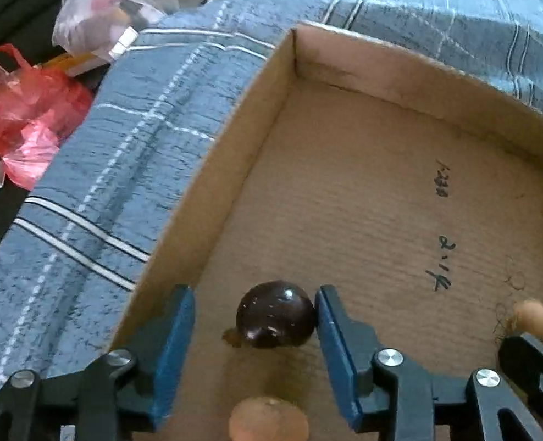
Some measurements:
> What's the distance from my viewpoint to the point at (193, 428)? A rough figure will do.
0.11 meters or so.
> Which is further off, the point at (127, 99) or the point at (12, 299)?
That's the point at (127, 99).
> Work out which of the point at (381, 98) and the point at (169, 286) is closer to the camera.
The point at (169, 286), it seems.
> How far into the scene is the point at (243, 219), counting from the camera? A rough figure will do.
0.15 meters, roughly.
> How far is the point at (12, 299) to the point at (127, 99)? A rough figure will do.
Best guess: 0.13 meters.
